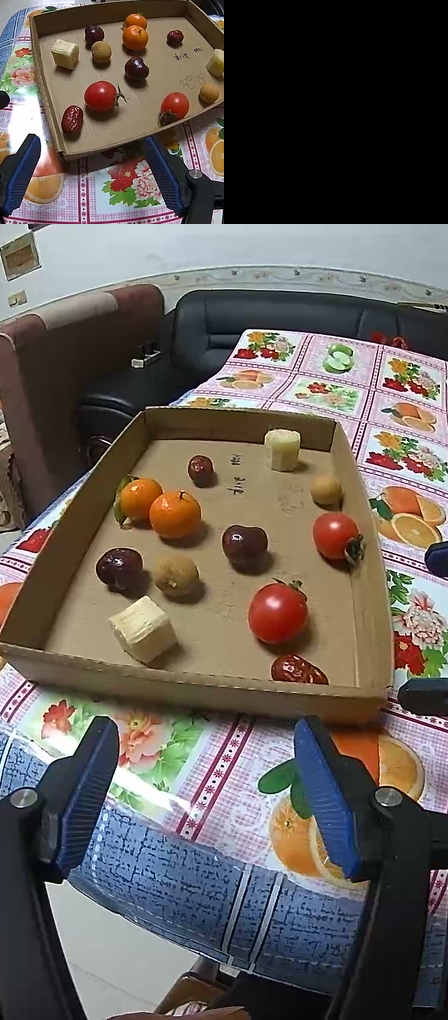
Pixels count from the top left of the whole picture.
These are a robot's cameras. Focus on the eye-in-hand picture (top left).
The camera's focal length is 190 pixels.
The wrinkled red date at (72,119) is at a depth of 180mm.
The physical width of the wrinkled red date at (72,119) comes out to 21mm.
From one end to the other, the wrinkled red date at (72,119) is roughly 33mm.
